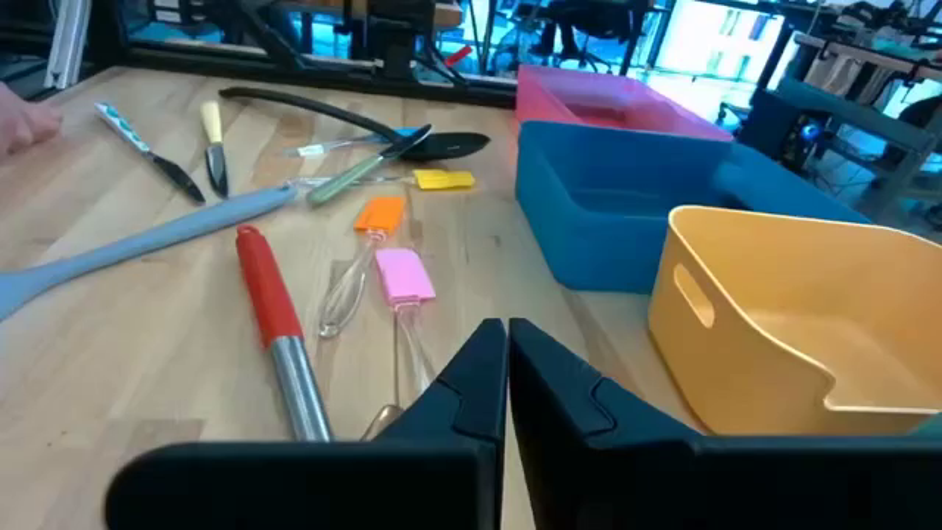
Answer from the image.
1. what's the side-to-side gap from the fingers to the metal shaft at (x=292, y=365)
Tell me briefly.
About 9.9 centimetres left, I think.
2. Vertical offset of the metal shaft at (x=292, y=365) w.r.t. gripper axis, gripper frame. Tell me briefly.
About 7.8 centimetres down.
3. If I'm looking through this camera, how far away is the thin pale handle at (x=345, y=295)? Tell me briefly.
Maybe 31.1 centimetres.
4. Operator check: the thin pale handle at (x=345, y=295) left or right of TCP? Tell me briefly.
Hmm, left.
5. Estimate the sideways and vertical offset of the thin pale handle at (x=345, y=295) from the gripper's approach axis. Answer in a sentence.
It's 9.1 centimetres left and 7.4 centimetres down in the gripper's frame.
